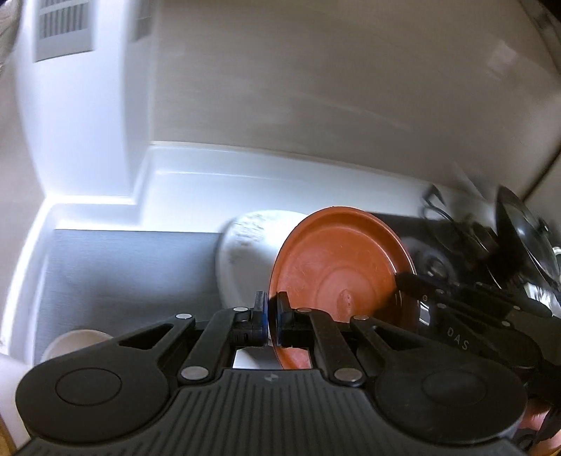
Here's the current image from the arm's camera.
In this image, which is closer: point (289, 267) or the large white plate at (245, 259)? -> point (289, 267)
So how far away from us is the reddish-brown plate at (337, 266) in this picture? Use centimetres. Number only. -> 19.0
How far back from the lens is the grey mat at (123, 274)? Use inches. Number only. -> 12.1
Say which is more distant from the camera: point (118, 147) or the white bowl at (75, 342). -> point (118, 147)
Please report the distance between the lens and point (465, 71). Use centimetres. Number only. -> 38.4
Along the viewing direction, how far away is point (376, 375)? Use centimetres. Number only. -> 6.0
